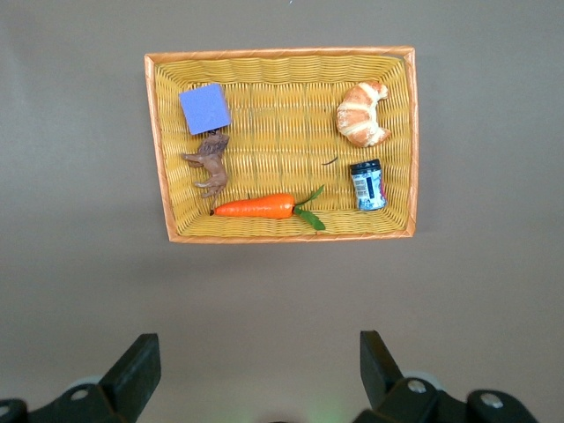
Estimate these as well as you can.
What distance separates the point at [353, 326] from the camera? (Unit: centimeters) Approximately 62.1 centimeters
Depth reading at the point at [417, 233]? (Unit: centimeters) Approximately 59.4 centimeters
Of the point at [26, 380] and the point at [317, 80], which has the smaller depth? The point at [317, 80]
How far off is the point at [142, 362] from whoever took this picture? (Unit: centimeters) Approximately 13.0 centimeters
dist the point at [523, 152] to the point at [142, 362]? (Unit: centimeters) Approximately 65.6 centimeters
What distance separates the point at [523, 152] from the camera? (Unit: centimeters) Approximately 57.1 centimeters
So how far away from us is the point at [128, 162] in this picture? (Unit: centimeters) Approximately 57.3 centimeters
